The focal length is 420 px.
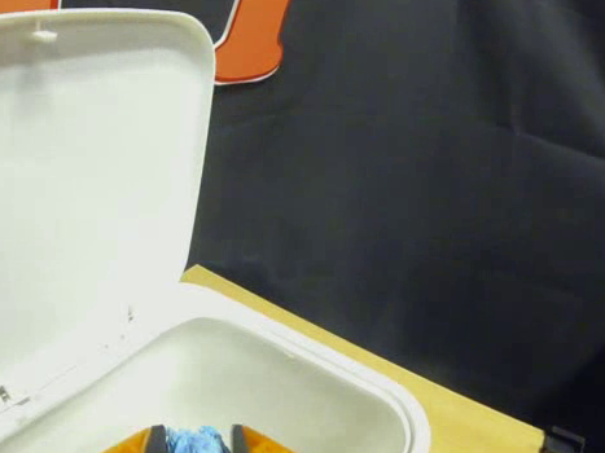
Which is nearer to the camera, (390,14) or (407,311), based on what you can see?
(390,14)

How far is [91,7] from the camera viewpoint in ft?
0.82

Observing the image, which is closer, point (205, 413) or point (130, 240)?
point (130, 240)

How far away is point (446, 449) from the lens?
0.44 metres

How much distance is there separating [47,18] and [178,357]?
24.3 centimetres

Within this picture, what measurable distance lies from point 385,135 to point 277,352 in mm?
520

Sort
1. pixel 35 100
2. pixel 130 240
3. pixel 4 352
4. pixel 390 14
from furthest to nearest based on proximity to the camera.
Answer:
pixel 390 14 > pixel 130 240 > pixel 4 352 > pixel 35 100

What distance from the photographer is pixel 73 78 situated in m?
0.13

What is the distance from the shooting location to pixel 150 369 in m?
0.25

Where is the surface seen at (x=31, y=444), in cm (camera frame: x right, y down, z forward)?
(-14.5, 14.1, 16.5)

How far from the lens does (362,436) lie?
21.6 centimetres

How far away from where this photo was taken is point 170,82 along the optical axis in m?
0.17

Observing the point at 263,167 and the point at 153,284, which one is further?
the point at 263,167

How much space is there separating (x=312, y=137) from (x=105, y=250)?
527mm

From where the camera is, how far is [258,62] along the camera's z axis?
0.50 m

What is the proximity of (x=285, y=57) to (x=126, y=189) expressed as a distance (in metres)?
0.45

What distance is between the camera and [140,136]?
0.18 meters

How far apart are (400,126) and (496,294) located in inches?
16.63

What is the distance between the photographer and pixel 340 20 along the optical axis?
22.66 inches

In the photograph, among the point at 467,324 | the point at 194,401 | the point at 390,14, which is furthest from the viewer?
the point at 467,324

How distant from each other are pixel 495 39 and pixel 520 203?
1.063 ft

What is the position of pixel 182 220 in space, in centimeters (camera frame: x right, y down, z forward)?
(-7.2, -0.4, 24.0)

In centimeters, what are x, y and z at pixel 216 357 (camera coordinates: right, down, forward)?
(-5.5, 10.1, 26.4)
